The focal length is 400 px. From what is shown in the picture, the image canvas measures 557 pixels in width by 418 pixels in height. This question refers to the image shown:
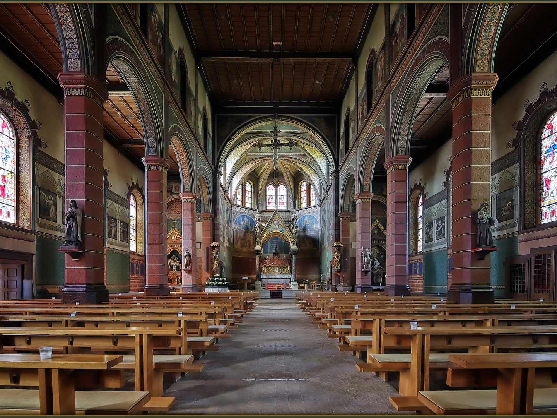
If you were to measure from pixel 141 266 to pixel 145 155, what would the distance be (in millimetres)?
13754

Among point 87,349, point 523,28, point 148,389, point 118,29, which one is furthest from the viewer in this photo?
point 523,28

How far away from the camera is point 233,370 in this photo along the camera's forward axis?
201 inches

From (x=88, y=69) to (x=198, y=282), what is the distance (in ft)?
53.6

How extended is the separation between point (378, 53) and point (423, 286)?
526 inches

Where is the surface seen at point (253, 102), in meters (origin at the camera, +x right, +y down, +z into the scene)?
(-1.56, -6.64, 24.77)

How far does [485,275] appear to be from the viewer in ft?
27.2

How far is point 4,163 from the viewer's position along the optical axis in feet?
38.9

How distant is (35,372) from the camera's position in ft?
8.67

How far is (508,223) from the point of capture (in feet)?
46.1

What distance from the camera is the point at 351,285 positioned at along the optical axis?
23873mm

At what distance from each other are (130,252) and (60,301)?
49.9ft

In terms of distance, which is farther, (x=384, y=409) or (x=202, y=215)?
(x=202, y=215)

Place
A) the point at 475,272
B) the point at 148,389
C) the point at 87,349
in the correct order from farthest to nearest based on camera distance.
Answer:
the point at 475,272 → the point at 87,349 → the point at 148,389

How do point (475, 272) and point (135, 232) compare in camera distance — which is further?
point (135, 232)

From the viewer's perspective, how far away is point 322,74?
70.3 feet

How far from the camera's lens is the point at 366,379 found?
4.66m

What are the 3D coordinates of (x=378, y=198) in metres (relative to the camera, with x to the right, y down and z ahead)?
(6.86, -0.73, 27.26)

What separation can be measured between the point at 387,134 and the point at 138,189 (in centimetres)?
1657

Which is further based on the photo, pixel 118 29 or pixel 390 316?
pixel 118 29

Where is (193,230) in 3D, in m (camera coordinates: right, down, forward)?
(-3.99, 0.99, 18.57)

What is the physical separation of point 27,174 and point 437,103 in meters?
16.0

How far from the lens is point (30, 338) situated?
392 cm
